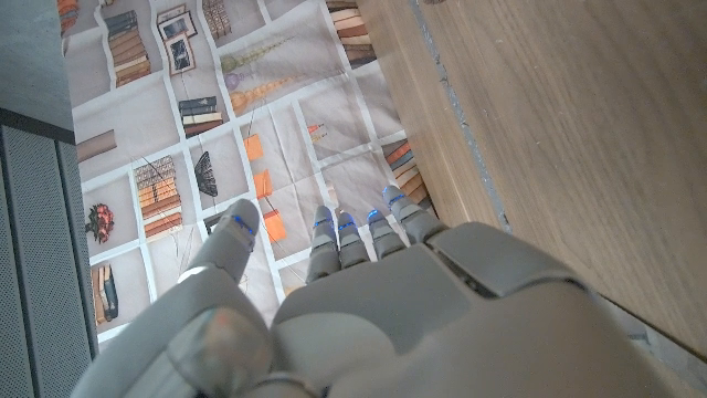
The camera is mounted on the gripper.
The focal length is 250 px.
1. Need depth of pixel [141, 280] from the camera.
about 57.2cm
2. Now determine: pixel [602, 149] or pixel [266, 80], which is farther from the camera?
pixel [266, 80]
3. Depth of pixel [435, 118] from the viewer?
about 36.9cm
4. What's the camera's distance to pixel [637, 77]?
about 12.0cm
5. What's the depth of pixel [289, 208] in this frame?
about 55.4cm
6. Find the depth of pixel [375, 177].
about 54.3cm
7. In the actual world, pixel [435, 118] is how far from pixel [637, 77]?
about 25.6cm
